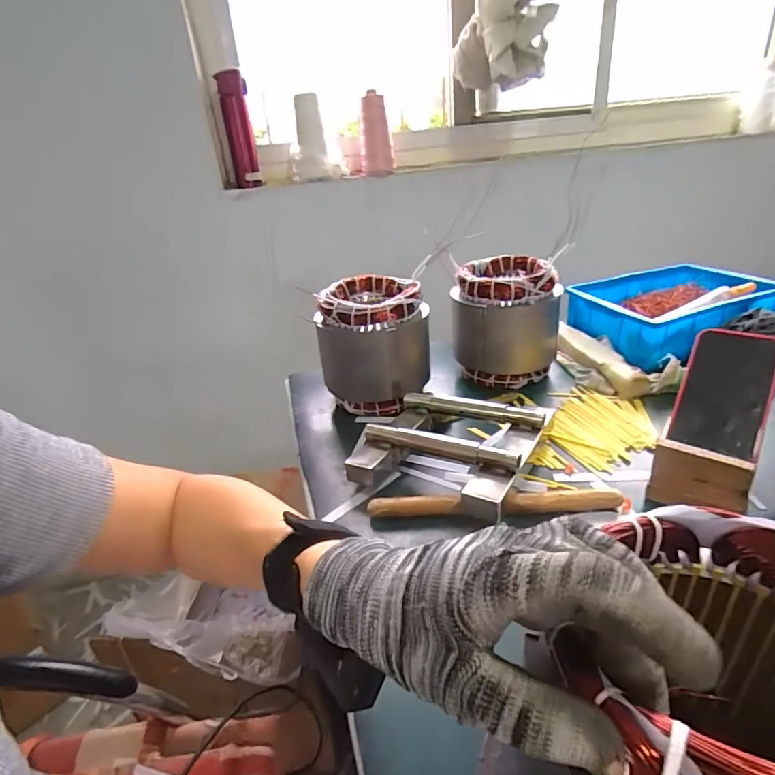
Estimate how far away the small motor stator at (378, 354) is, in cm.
68.5
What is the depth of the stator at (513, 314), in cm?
72.3
